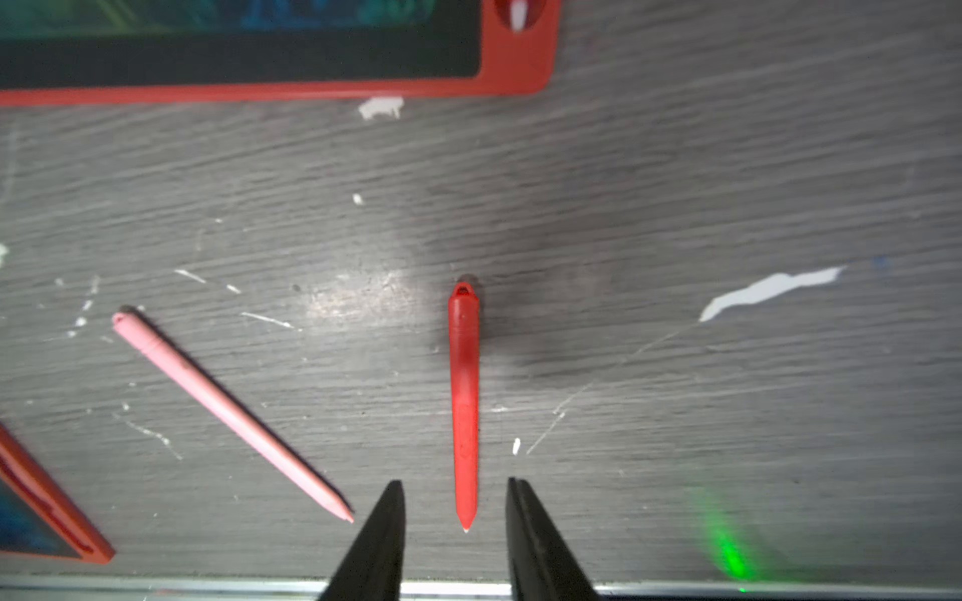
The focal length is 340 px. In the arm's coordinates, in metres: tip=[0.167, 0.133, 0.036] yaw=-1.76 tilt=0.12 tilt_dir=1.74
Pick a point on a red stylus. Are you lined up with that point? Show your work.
Red stylus: at (465, 405)
Going straight down, the gripper lands at: (480, 416)
Offset right in the image ~ -0.005 m
Offset up in the image ~ 0.006 m
Image right, in the arm's axes = (cos(yaw), sin(yaw)) = (cos(-1.76), sin(-1.76)) = (-0.188, -0.982)
Image up, in the arm's axes = (-sin(yaw), cos(yaw)) = (0.982, -0.188)
Move = offset right * image right + offset up * image up = -0.005 * (-0.188, -0.982) + 0.006 * (0.982, -0.188) = (0.007, 0.004) m
Target = tip + move = (0.167, 0.133) + (0.007, 0.004) = (0.174, 0.137) m
Length of the move = sqrt(0.007**2 + 0.004**2) = 0.008 m
Lined up (within 0.02 m)? 0.008 < 0.02, so yes
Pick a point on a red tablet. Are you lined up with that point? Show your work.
Red tablet: at (259, 92)
Going straight down, the gripper lands at: (480, 416)
Offset right in the image ~ -0.052 m
Offset up in the image ~ 0.092 m
Image right, in the arm's axes = (cos(yaw), sin(yaw)) = (cos(-1.76), sin(-1.76)) = (-0.188, -0.982)
Image up, in the arm's axes = (-sin(yaw), cos(yaw)) = (0.982, -0.188)
Move = offset right * image right + offset up * image up = -0.052 * (-0.188, -0.982) + 0.092 * (0.982, -0.188) = (0.100, 0.034) m
Target = tip + move = (0.167, 0.133) + (0.100, 0.034) = (0.267, 0.167) m
Length of the move = sqrt(0.100**2 + 0.034**2) = 0.106 m
Lined up (within 0.02 m)? 0.106 >= 0.02, so no
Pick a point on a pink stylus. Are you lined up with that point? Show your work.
Pink stylus: at (228, 410)
Going straight down, the gripper lands at: (480, 416)
Offset right in the image ~ -0.097 m
Offset up in the image ~ -0.007 m
Image right, in the arm's axes = (cos(yaw), sin(yaw)) = (cos(-1.76), sin(-1.76)) = (-0.188, -0.982)
Image up, in the arm's axes = (-sin(yaw), cos(yaw)) = (0.982, -0.188)
Move = offset right * image right + offset up * image up = -0.097 * (-0.188, -0.982) + (-0.007) * (0.982, -0.188) = (0.011, 0.097) m
Target = tip + move = (0.167, 0.133) + (0.011, 0.097) = (0.178, 0.230) m
Length of the move = sqrt(0.011**2 + 0.097**2) = 0.098 m
Lined up (within 0.02 m)? 0.098 >= 0.02, so no
